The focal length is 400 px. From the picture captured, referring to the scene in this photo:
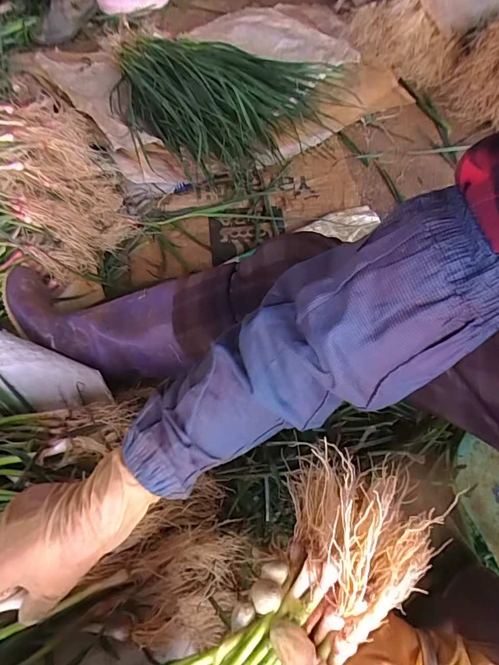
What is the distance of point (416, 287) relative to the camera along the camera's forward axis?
22.1 cm

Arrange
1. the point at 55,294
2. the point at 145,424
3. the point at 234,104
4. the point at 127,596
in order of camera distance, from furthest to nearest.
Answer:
the point at 234,104, the point at 55,294, the point at 127,596, the point at 145,424

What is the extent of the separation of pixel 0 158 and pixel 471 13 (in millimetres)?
1202

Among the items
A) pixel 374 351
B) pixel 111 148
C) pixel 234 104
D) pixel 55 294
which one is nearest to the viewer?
pixel 374 351

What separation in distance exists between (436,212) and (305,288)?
0.089 m

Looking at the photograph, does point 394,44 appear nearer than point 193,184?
No

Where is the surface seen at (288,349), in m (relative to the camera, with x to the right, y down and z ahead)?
(0.026, 0.012, 0.269)

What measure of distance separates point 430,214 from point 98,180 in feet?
2.378

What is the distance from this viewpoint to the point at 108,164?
0.803 meters

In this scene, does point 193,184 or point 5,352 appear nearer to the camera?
point 5,352

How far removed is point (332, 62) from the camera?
1.085 meters

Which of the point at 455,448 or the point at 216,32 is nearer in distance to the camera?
the point at 455,448

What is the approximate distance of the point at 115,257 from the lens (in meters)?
0.801

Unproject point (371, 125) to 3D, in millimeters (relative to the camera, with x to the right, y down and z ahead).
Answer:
(319, -543, 1041)

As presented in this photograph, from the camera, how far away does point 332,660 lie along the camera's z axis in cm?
25.9

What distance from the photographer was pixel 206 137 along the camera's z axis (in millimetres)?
884

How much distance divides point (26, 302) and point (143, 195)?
0.354 meters

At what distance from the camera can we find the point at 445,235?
8.36 inches

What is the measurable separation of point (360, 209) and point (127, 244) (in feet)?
1.669

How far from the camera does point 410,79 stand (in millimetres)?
1135

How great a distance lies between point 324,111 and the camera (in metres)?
0.977

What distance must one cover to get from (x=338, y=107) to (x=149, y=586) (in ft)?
3.479

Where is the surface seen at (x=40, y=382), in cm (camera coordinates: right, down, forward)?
(-30.7, 7.4, 58.2)
